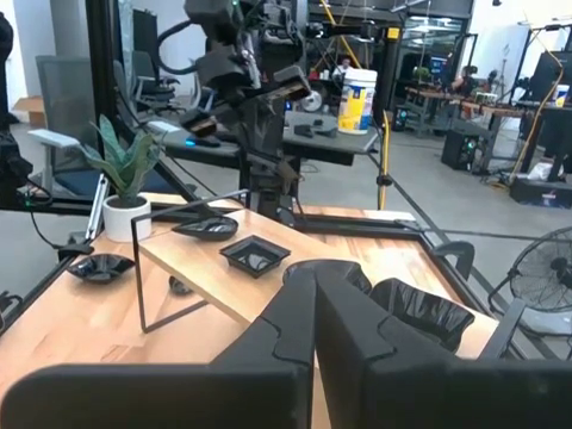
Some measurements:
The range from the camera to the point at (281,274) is 0.4 m.
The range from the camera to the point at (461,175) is 4.6 m.
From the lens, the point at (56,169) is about 2.0 m away.
